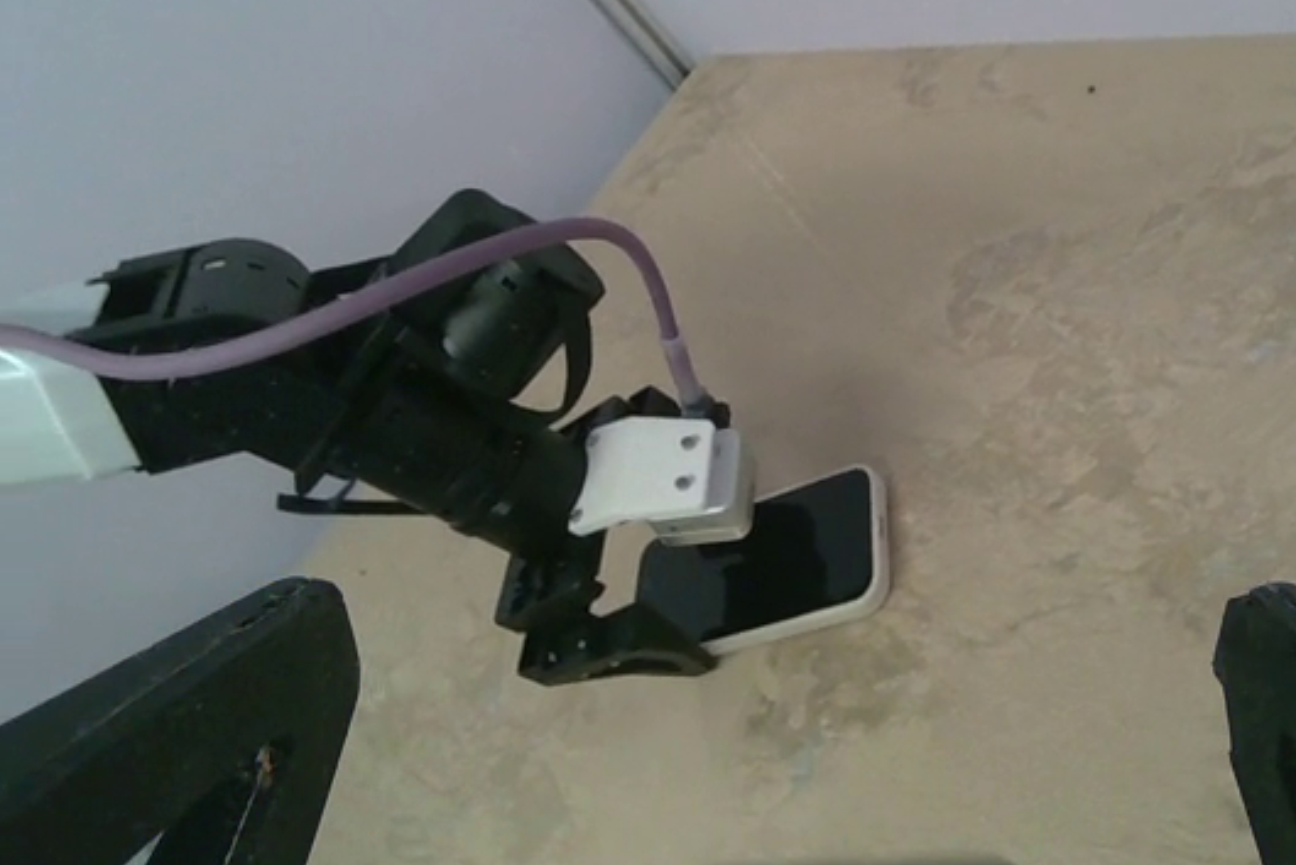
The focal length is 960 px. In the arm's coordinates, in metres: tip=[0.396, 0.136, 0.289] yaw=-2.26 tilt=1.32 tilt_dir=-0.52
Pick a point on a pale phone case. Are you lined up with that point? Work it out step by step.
Pale phone case: pixel (843, 611)
Spot straight below the gripper: below the picture
Error right in the picture ≈ -0.148 m
Error up in the picture ≈ 0.168 m
Picture right, in the arm's axes = (cos(yaw), sin(yaw)) = (cos(-2.26), sin(-2.26)) = (-0.636, -0.772)
Picture up, in the arm's axes = (-sin(yaw), cos(yaw)) = (0.772, -0.636)
Move = error right · picture right + error up · picture up = -0.148 · (-0.636, -0.772) + 0.168 · (0.772, -0.636) = (0.224, 0.007) m
New position = tip + move = (0.396, 0.136) + (0.224, 0.007) = (0.620, 0.143) m
Length of the move = √(0.224² + 0.007²) = 0.224 m
Lined up (within 0.02 m)? 0.224 ≥ 0.02, so no
